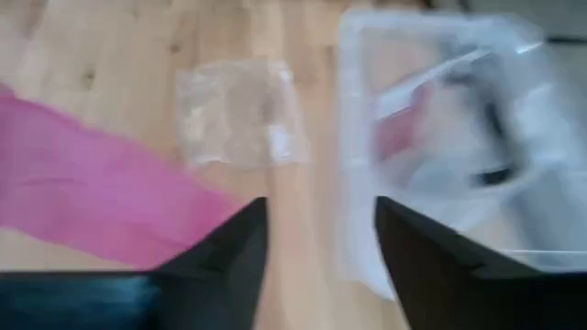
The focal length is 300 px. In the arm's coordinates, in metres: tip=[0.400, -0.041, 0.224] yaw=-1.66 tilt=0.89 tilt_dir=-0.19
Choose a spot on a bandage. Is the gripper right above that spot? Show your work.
Bandage: at (93, 188)
Spot straight below the gripper: (275, 291)
Offset right in the picture ≈ -0.205 m
Offset up in the picture ≈ 0.100 m
Picture right, in the arm's axes = (cos(yaw), sin(yaw)) = (cos(-1.66), sin(-1.66)) = (-0.089, -0.996)
Picture up, in the arm's axes = (-sin(yaw), cos(yaw)) = (0.996, -0.089)
Move = offset right × picture right + offset up × picture up = -0.205 × (-0.089, -0.996) + 0.100 × (0.996, -0.089) = (0.118, 0.195) m
New position = tip + move = (0.400, -0.041) + (0.118, 0.195) = (0.518, 0.154) m
Length of the move = √(0.118² + 0.195²) = 0.228 m
Lined up (within 0.02 m)? 0.228 ≥ 0.02, so no
